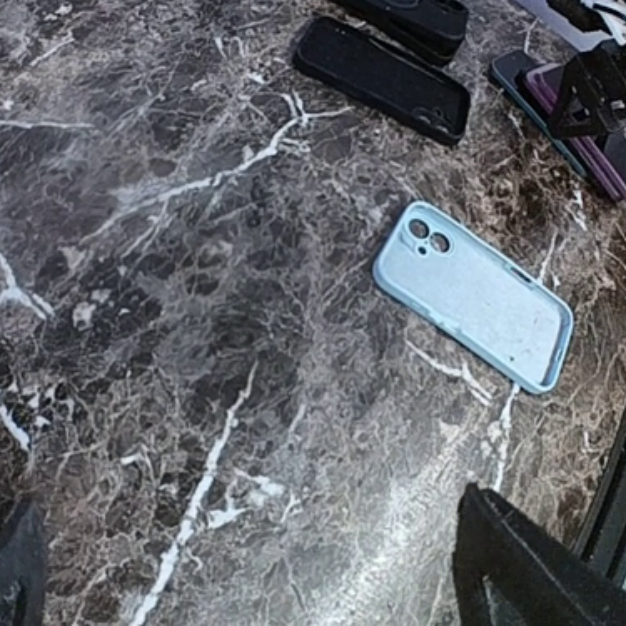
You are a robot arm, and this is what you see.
The dark handset @ (378,75) lies ahead of the gripper tips, along the gripper axis, by 40cm.
Relative to my fingers, the dark handset @ (378,75) is on my right.
